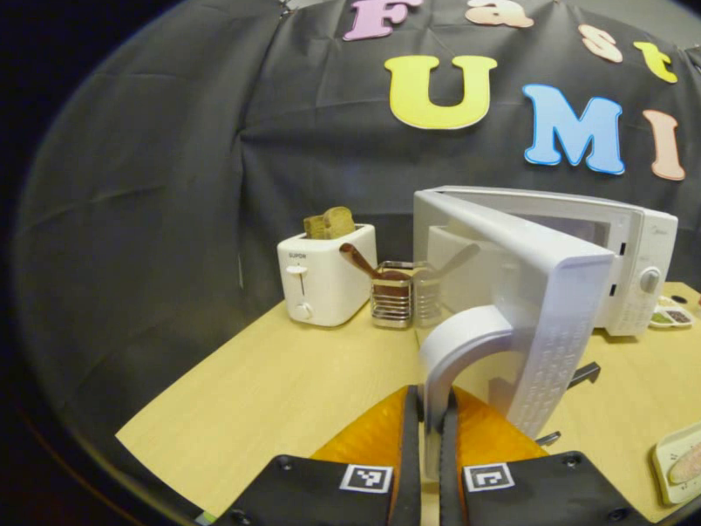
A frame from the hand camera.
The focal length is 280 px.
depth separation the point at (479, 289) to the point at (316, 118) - 63.6 cm
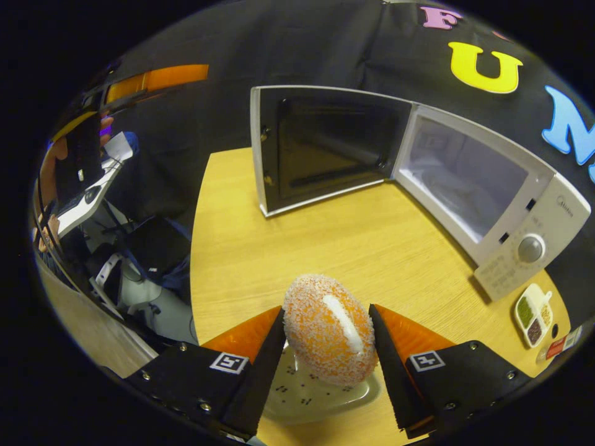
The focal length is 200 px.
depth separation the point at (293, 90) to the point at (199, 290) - 3.8 cm
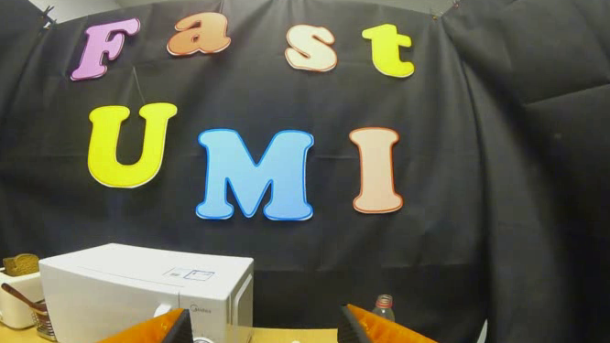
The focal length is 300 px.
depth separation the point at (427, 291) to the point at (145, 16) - 18.0 cm
